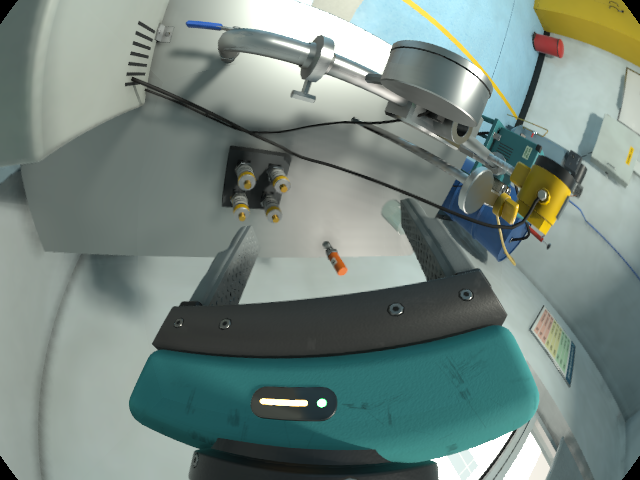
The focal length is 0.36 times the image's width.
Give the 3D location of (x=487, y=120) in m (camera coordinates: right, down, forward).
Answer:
(0.799, -0.570, 0.803)

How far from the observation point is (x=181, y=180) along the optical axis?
1.291ft

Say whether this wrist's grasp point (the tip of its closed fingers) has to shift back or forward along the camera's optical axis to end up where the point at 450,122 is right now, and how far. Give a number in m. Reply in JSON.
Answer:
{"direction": "forward", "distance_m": 0.078}

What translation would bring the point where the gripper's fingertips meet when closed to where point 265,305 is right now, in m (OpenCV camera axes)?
(-0.021, 0.030, -0.084)

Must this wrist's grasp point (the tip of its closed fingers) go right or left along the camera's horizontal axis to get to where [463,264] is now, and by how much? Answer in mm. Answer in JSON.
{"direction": "right", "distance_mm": 53}

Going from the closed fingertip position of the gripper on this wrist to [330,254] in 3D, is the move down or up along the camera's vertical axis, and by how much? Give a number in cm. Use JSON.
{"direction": "down", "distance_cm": 4.8}

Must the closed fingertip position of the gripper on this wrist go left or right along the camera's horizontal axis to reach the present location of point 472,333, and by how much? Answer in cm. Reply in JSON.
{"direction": "right", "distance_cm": 3.3}

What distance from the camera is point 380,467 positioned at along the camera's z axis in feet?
0.083

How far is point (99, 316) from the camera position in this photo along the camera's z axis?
43.4cm

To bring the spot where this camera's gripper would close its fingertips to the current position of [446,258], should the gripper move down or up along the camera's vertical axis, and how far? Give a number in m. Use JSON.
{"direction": "down", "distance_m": 0.017}

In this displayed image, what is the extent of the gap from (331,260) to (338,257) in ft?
0.064

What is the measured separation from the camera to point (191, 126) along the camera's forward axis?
34.0cm

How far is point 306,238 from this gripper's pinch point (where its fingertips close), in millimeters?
464

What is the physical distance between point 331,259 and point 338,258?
0.019m

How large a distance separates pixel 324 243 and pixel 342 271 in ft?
0.352

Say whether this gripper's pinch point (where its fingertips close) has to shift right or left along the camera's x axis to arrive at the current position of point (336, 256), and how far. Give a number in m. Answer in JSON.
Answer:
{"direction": "right", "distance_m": 0.038}

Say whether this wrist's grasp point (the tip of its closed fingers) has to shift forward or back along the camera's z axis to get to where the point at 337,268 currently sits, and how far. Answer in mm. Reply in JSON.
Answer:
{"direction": "forward", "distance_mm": 419}

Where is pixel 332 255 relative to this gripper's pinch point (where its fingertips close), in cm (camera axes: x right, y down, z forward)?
(2.8, 5.0, 44.8)

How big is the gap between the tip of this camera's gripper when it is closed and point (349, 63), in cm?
17.9

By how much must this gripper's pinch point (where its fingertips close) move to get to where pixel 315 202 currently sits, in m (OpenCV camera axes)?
(-0.015, -0.080, 0.400)
